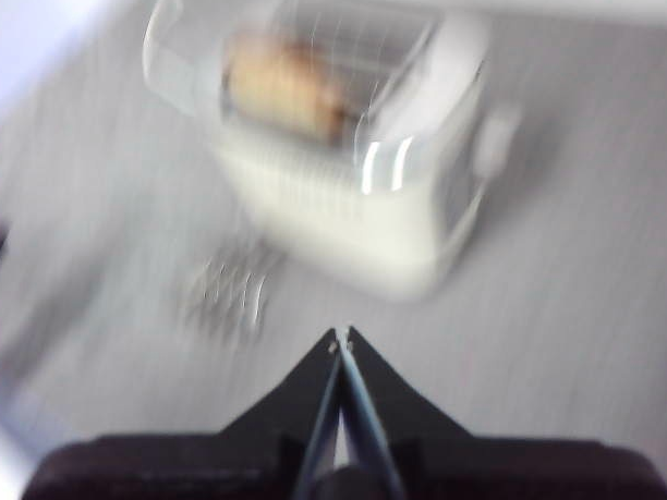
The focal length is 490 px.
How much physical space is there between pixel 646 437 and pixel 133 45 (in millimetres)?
932

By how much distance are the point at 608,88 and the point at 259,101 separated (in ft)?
1.36

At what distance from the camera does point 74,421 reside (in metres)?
0.52

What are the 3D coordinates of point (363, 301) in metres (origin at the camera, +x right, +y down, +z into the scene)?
(0.031, 0.053, 0.504)

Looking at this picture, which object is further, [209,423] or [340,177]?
[209,423]

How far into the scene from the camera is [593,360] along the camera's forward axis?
417 millimetres

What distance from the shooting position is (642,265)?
0.45m

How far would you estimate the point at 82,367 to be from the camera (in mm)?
552

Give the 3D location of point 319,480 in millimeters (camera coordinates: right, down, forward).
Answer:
(-2, 39, 84)

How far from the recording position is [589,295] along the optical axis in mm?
447

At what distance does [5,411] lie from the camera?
54.8 cm

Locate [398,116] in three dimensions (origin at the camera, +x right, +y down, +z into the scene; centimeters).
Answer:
(4.9, -10.1, 36.8)

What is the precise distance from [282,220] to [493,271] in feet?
0.77

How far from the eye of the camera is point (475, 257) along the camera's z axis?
19.57 inches

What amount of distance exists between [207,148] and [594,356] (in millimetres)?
537

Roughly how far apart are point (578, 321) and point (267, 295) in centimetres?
30.7

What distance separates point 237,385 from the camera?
19.40 inches

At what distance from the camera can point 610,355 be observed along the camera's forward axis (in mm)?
415

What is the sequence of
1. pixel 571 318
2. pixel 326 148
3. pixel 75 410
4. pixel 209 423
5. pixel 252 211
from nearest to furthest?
1. pixel 326 148
2. pixel 571 318
3. pixel 209 423
4. pixel 75 410
5. pixel 252 211

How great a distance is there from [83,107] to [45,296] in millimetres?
363

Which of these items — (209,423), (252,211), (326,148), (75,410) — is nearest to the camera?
(326,148)

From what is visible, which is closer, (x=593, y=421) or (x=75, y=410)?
(x=593, y=421)
